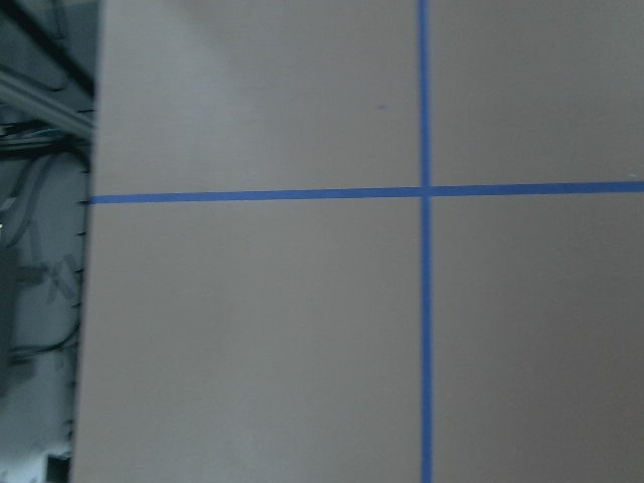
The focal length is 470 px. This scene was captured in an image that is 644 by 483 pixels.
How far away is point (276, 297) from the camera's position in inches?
18.87

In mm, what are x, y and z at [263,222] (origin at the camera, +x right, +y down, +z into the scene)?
(-62, -22, 492)

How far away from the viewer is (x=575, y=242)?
41.8 cm

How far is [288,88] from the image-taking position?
1.648ft

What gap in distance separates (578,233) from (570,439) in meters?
0.179

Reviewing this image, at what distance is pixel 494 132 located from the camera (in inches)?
17.55

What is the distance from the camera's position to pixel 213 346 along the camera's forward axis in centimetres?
49.0

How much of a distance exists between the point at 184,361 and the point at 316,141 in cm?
27.1

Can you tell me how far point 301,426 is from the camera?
0.458 meters

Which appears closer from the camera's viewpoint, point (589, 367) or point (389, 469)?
point (589, 367)

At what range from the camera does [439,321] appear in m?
0.438

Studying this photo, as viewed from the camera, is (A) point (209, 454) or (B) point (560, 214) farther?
(A) point (209, 454)

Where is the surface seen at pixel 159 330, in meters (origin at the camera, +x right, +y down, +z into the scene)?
(-0.176, 0.095, 0.507)

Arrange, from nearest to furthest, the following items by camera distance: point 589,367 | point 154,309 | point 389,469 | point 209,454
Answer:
point 589,367
point 389,469
point 209,454
point 154,309

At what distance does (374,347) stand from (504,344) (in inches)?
4.64

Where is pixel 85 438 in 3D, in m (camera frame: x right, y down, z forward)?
(-0.260, 0.214, 0.511)

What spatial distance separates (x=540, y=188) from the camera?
430 millimetres

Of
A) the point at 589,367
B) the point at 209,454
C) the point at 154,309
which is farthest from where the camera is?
the point at 154,309

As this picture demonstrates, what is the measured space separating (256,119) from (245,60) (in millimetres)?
70

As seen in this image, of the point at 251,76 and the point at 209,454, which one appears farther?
the point at 251,76

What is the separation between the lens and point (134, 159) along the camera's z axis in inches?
21.20

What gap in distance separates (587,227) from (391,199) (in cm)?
17.6

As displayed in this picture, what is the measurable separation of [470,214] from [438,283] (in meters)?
0.072
